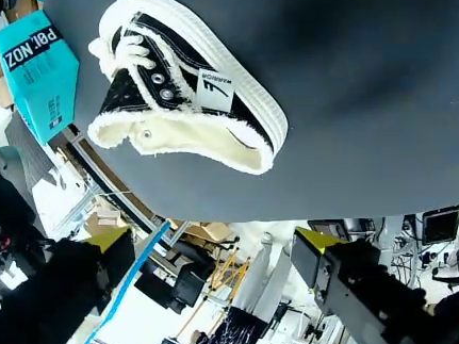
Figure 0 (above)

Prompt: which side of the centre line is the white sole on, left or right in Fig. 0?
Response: left

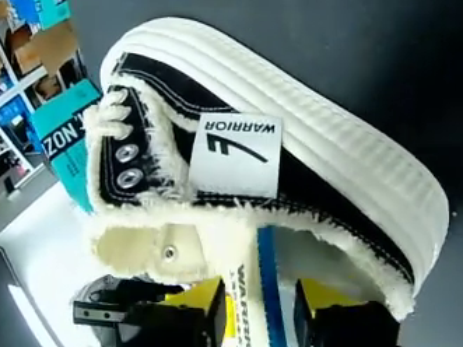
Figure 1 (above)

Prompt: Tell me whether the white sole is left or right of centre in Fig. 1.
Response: right

